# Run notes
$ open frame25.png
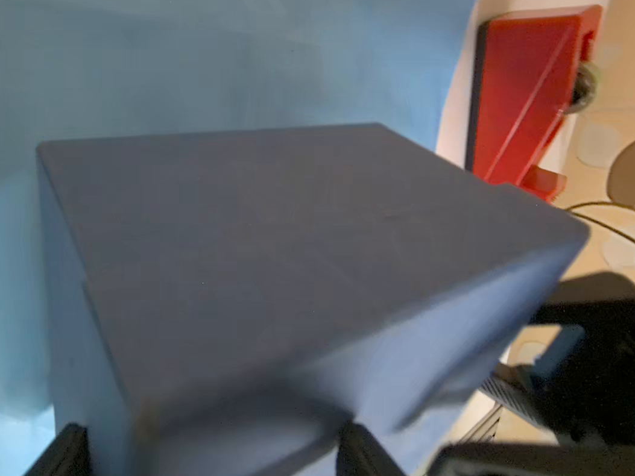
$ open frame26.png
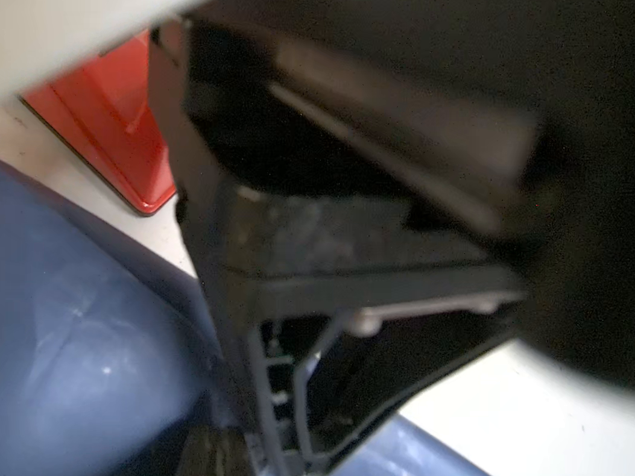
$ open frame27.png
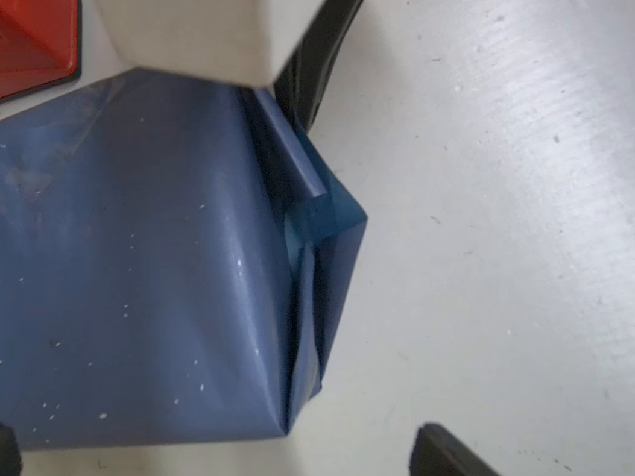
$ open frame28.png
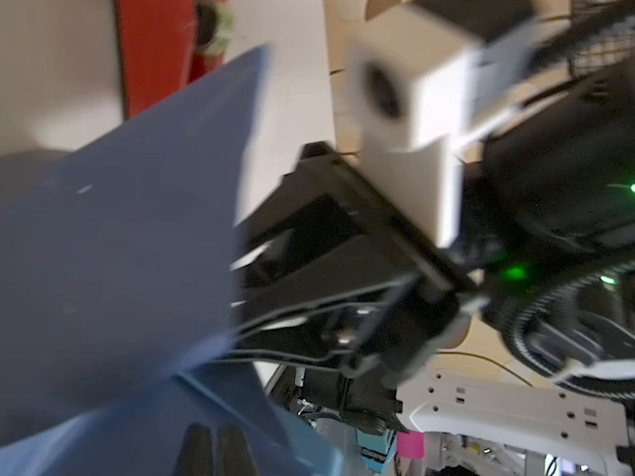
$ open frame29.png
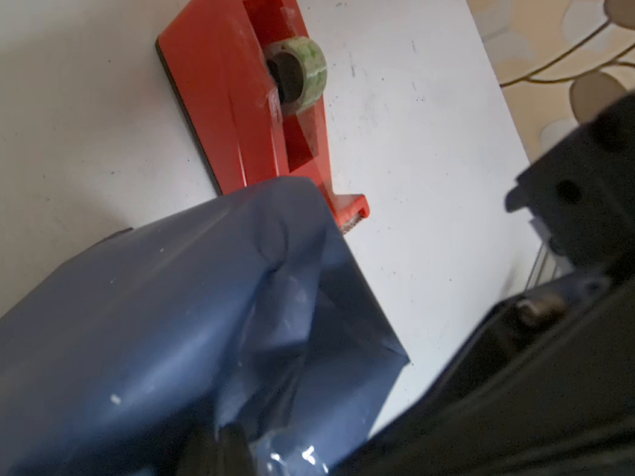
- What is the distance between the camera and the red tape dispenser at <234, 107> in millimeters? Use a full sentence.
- Relative to the camera, the red tape dispenser at <234, 107> sits at a depth of 214 mm.
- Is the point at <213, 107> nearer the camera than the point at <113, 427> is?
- No
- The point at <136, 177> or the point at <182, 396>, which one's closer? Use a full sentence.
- Between the point at <182, 396> and the point at <136, 177>, the one more in the foreground is the point at <182, 396>.
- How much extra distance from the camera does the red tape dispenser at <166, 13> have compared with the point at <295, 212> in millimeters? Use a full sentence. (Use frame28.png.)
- From the camera, the red tape dispenser at <166, 13> is more distant than the point at <295, 212> by 65 mm.
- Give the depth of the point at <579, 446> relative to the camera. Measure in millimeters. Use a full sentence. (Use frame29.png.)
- From where the picture was taken, the point at <579, 446> is about 83 mm away.
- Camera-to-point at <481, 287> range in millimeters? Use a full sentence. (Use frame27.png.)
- From where the picture was taken, the point at <481, 287> is about 194 mm away.
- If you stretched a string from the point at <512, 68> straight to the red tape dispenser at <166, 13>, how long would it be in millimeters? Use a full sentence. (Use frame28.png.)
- The distance from the point at <512, 68> to the red tape dispenser at <166, 13> is 213 mm.
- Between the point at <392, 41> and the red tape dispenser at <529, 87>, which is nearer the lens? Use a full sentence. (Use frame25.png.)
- Between the point at <392, 41> and the red tape dispenser at <529, 87>, the nearer to the camera turns out to be the point at <392, 41>.
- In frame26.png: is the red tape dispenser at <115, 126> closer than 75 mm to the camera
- No
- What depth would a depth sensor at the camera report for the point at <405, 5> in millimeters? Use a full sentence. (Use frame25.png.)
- Seen from the camera, the point at <405, 5> lies at a depth of 280 mm.
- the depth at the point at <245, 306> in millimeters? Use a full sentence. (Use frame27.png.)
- Measured from the camera, the point at <245, 306> is 131 mm away.
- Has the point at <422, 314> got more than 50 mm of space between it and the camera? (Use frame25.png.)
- Yes
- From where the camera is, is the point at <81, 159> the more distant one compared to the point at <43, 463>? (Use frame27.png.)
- No
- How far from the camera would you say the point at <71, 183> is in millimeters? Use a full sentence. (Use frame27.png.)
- As far as I can tell, the point at <71, 183> is 144 mm from the camera.
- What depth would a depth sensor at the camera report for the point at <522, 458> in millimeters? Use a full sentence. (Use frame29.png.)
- As far as I can tell, the point at <522, 458> is 84 mm from the camera.
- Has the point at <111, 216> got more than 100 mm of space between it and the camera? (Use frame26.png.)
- Yes
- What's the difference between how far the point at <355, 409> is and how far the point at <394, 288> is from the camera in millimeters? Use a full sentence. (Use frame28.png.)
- The difference in camera distance, the point at <355, 409> minus the point at <394, 288>, is 377 mm.
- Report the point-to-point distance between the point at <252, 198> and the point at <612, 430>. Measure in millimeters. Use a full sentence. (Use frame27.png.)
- From the point at <252, 198> to the point at <612, 430> it is 156 mm.
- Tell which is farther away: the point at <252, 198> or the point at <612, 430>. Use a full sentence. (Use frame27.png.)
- Seen from the camera, of the point at <252, 198> and the point at <612, 430> the further one is the point at <612, 430>.
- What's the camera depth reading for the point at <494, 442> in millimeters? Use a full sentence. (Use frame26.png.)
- The depth of the point at <494, 442> is 235 mm.
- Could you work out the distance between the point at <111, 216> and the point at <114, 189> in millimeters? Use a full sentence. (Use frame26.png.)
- The direct distance between the point at <111, 216> and the point at <114, 189> works out to 11 mm.
